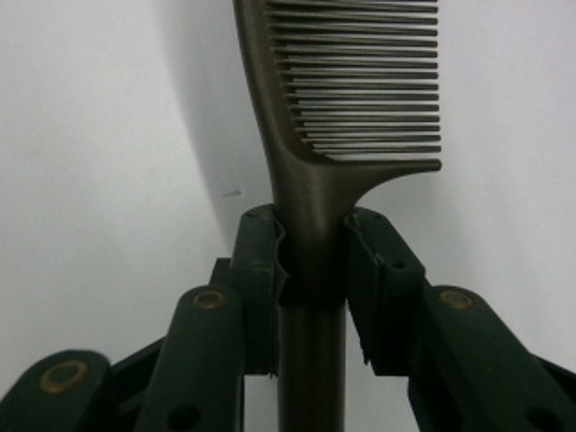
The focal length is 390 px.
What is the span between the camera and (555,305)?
0.495 feet

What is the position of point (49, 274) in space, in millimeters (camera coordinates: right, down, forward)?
(-77, 19, 124)

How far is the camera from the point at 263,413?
12.9 cm

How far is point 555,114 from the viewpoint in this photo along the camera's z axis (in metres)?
0.147

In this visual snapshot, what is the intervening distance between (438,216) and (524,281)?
0.043 meters

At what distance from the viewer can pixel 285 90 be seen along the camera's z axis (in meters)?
0.078

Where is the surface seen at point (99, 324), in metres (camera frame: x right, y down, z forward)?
(-0.062, 0.036, 0.127)

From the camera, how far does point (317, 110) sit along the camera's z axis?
80 mm

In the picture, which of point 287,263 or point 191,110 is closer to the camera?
point 287,263

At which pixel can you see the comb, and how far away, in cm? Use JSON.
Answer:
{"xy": [346, 99], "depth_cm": 8.0}

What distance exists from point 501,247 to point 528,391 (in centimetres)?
11.1

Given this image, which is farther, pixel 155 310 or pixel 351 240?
pixel 155 310

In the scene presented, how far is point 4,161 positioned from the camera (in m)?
0.120

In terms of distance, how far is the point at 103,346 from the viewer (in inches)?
5.04

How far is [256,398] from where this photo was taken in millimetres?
128

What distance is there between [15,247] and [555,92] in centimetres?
19.6

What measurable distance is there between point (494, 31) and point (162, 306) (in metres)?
0.152

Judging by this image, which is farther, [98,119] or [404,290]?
[98,119]
